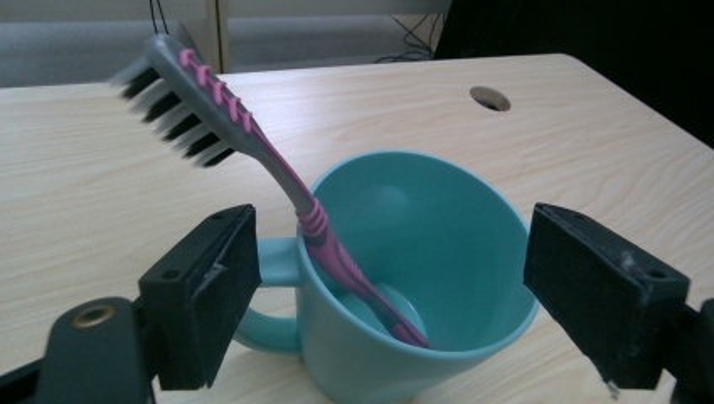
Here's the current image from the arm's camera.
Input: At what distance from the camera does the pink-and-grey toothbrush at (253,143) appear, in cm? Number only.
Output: 9
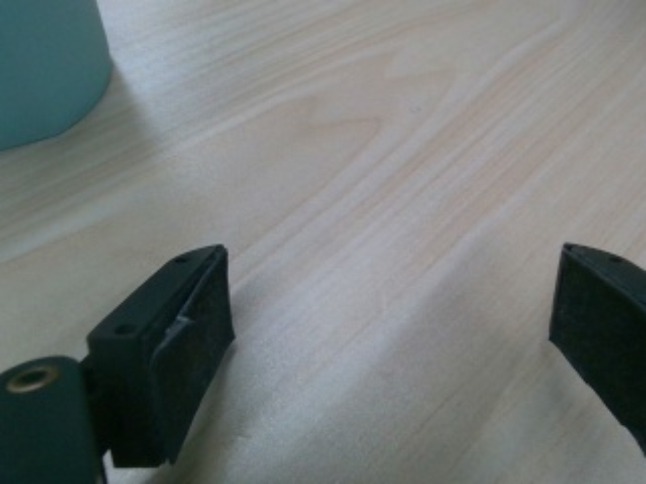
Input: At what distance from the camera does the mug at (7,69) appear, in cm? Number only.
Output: 11
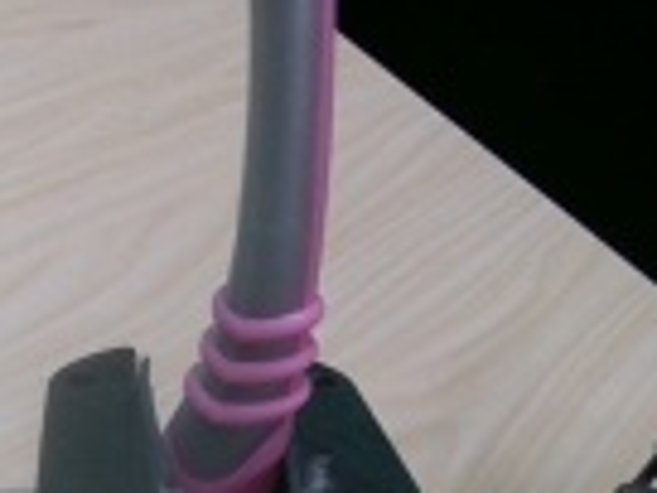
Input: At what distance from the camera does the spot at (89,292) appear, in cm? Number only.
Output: 36
